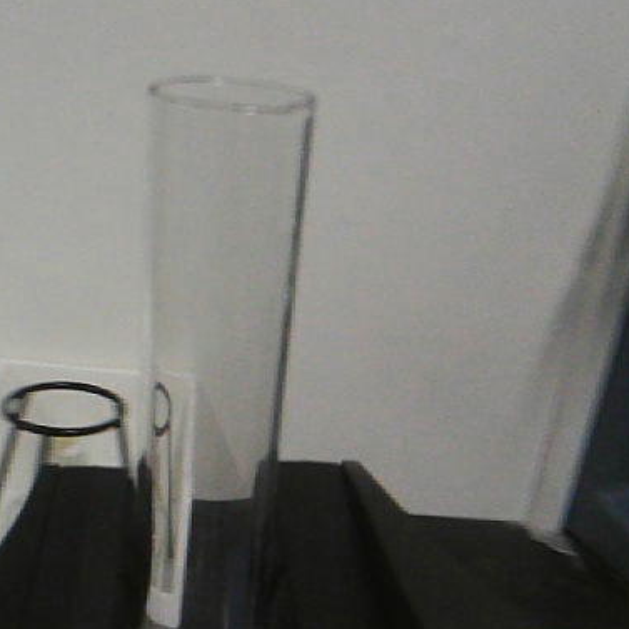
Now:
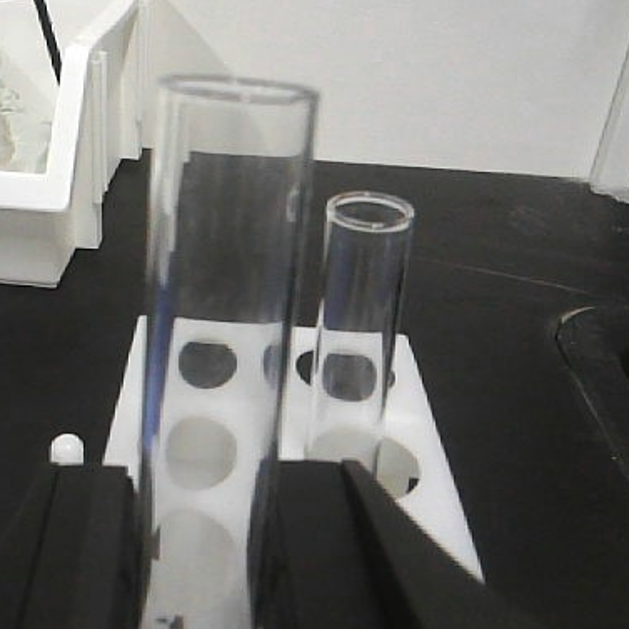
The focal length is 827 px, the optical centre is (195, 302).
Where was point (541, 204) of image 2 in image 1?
[496, 554]
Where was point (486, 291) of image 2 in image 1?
out of view
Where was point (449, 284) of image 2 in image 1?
out of view
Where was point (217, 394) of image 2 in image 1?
out of view
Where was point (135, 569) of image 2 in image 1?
on the gripper
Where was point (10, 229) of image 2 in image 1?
out of view
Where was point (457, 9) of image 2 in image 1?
[418, 397]
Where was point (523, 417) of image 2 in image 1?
out of view
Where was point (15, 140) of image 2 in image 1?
hidden
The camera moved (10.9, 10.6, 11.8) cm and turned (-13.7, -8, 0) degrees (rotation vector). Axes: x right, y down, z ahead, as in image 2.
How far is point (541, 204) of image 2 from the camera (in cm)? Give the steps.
Same point in image 1: (496, 554)
Lens distortion: small
With the camera's turn undone = (496, 554) rotated by (13.7, 8, 0) degrees = (618, 358)
Parallax in y = 358 - 204 = 154 px
Pixels from centre = 358 - 302 = 56 px
Depth = (focal length × move down - pixels from centre × move ahead) / parallax = (827 × 10.6 - 56 × 11.8) / 154 = (8766.2 - 660.8) / 154 = 8105.4 / 154 = 52.6 cm
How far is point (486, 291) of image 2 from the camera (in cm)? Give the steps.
Same point in image 1: out of view, so can't triangulate
Estimated depth ≈ 43.5 cm
